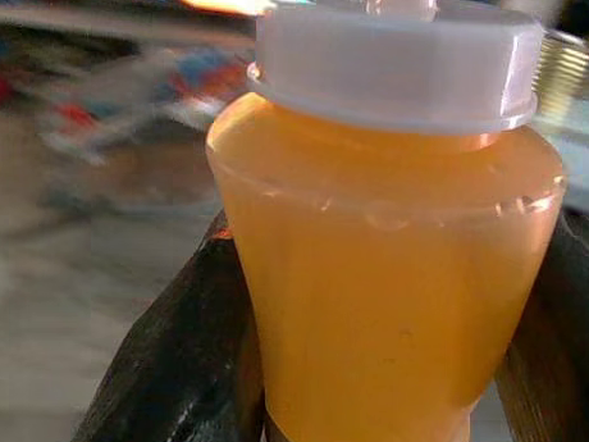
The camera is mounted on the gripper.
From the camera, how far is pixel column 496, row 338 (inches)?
2.6
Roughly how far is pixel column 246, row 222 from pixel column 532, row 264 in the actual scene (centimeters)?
3.4
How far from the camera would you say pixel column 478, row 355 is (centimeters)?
6.5
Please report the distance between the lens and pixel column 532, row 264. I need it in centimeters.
6.0
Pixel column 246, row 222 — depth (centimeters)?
6.1
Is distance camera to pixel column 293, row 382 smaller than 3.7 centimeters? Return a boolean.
false
